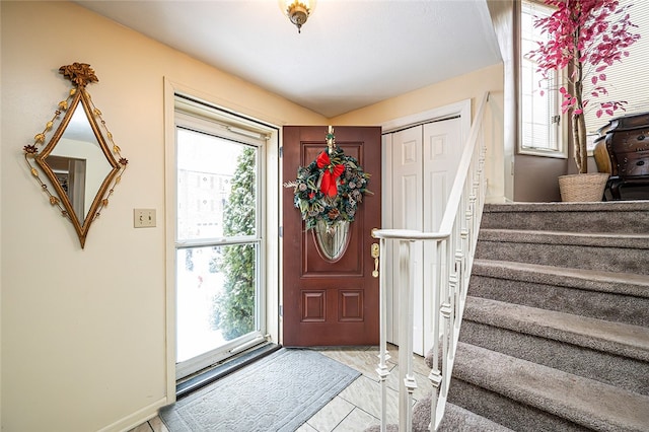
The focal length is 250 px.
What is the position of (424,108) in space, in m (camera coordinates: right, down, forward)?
(0.89, -0.97, 2.24)

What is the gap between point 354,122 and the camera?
2719 mm

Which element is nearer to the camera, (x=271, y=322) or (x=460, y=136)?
(x=460, y=136)

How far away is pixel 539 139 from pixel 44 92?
382cm

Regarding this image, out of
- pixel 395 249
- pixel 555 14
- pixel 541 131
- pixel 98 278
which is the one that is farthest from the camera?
pixel 541 131

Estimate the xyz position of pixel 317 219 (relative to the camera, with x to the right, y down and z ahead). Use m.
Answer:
(-0.06, 0.03, 2.33)

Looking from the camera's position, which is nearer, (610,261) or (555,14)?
(610,261)

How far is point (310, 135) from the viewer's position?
2375 millimetres

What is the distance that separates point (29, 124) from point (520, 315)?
2493 mm

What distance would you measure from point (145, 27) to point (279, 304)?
7.58ft

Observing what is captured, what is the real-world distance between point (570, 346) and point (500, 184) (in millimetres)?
1271

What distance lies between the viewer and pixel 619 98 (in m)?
2.43

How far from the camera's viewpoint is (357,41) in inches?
63.9

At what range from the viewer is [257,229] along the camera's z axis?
255 cm

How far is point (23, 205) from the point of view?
120 centimetres

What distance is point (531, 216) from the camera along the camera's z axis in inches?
67.3

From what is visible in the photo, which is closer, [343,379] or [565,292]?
[565,292]

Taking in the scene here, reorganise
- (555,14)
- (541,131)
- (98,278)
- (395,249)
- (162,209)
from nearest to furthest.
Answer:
(395,249) → (98,278) → (162,209) → (555,14) → (541,131)

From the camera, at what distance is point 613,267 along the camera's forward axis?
49.5 inches

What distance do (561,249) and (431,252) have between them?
0.91 m

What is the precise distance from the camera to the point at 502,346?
1136 millimetres

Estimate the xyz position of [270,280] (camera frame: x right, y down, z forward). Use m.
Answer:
(-0.55, 0.65, 2.54)

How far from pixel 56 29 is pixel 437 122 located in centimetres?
254
